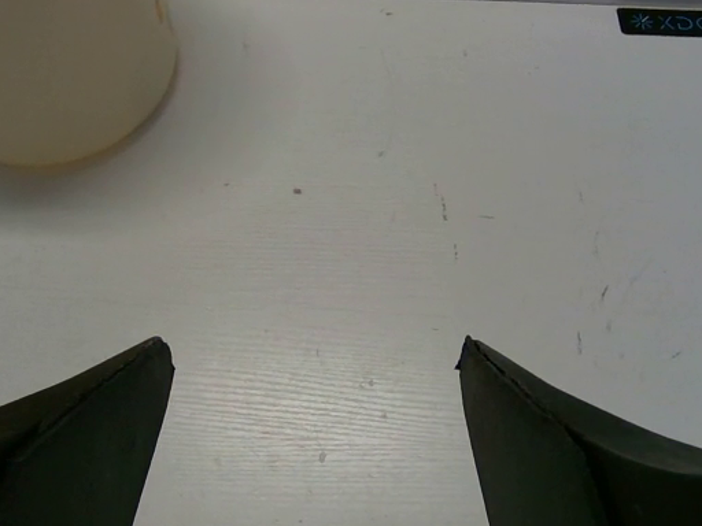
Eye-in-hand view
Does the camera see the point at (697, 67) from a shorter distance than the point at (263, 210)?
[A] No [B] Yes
[A]
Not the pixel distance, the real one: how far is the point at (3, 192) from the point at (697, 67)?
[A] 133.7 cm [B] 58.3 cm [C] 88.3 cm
[B]
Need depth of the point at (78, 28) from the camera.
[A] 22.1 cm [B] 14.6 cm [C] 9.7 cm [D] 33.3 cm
[D]
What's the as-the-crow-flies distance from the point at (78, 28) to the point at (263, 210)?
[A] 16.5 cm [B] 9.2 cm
[A]
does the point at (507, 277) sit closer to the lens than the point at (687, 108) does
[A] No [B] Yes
[B]
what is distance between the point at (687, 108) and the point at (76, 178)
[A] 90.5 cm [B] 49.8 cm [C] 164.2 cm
[B]
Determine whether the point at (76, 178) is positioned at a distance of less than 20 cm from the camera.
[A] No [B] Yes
[A]
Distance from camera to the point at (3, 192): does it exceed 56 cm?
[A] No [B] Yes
[A]
